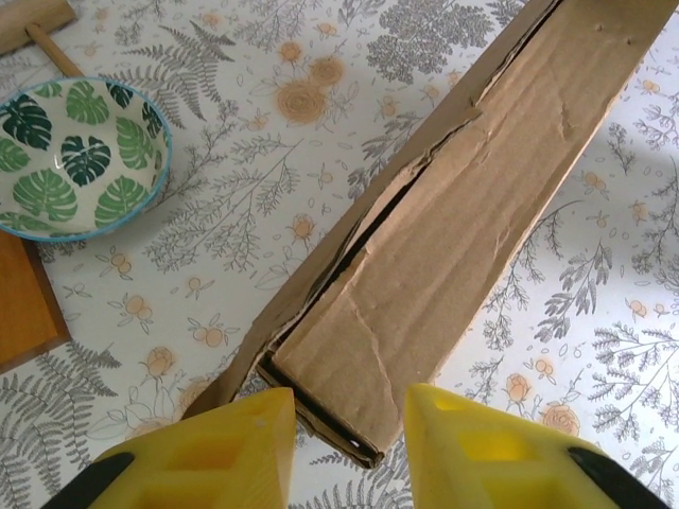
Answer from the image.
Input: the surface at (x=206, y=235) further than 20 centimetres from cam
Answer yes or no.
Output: yes
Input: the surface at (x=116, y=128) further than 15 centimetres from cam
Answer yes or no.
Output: yes
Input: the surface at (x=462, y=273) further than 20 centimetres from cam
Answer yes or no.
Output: no
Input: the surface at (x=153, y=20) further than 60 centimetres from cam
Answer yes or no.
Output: no
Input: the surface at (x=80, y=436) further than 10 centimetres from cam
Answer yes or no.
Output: yes
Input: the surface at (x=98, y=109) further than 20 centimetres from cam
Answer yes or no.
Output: yes
